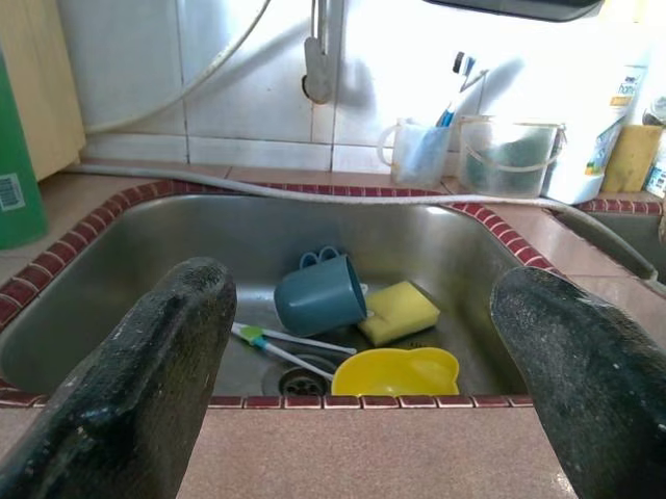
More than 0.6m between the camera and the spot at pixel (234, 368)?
no

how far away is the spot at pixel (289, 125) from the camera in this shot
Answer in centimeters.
about 54.8cm

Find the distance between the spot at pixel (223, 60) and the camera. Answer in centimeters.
about 48.1cm

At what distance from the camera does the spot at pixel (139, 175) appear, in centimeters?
about 49.0cm

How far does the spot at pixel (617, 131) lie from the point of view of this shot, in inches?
about 19.9in

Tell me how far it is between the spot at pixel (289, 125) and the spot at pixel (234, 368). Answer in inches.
about 12.2in

